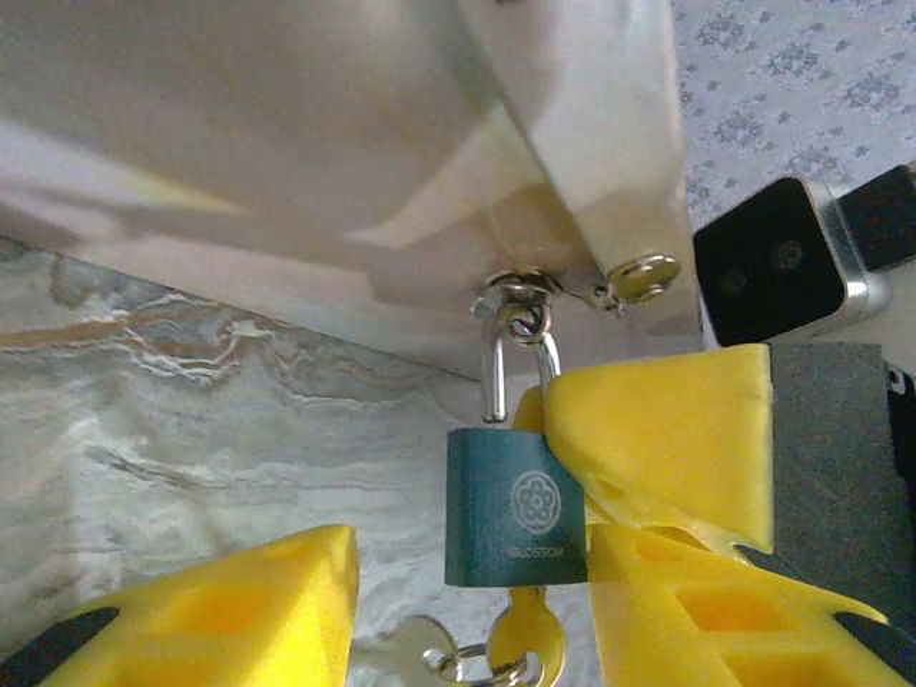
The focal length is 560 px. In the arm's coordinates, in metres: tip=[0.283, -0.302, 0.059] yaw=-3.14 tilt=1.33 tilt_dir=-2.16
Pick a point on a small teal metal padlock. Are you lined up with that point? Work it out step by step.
Small teal metal padlock: pixel (515, 504)
Going straight down, the gripper lands at: (472, 555)
Gap right in the picture ~ -0.002 m
Gap up in the picture ~ 0.007 m
Picture right, in the arm's axes = (cos(yaw), sin(yaw)) = (cos(-3.14), sin(-3.14)) = (-1.000, -0.002)
Picture up, in the arm's axes = (-sin(yaw), cos(yaw)) = (0.002, -1.000)
Move = gap right * picture right + gap up * picture up = -0.002 * (-1.000, -0.002) + 0.007 * (0.002, -1.000) = (0.002, -0.007) m
Goal = tip + move = (0.283, -0.302) + (0.002, -0.007) = (0.285, -0.309) m
Distance to move = sqrt(0.002**2 + (-0.007)**2) = 0.007 m
Lined up (within 0.02 m)? 0.007 < 0.02, so yes
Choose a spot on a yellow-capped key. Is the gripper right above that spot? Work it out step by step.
Yellow-capped key: pixel (518, 639)
Going straight down, the gripper lands at: (472, 555)
Gap right in the picture ~ 0.012 m
Gap up in the picture ~ -0.012 m
Picture right, in the arm's axes = (cos(yaw), sin(yaw)) = (cos(-3.14), sin(-3.14)) = (-1.000, -0.002)
Picture up, in the arm's axes = (-sin(yaw), cos(yaw)) = (0.002, -1.000)
Move = gap right * picture right + gap up * picture up = 0.012 * (-1.000, -0.002) + (-0.012) * (0.002, -1.000) = (-0.012, 0.012) m
Goal = tip + move = (0.283, -0.302) + (-0.012, 0.012) = (0.271, -0.290) m
Distance to move = sqrt((-0.012)**2 + 0.012**2) = 0.017 m
Lined up (within 0.02 m)? 0.017 < 0.02, so yes
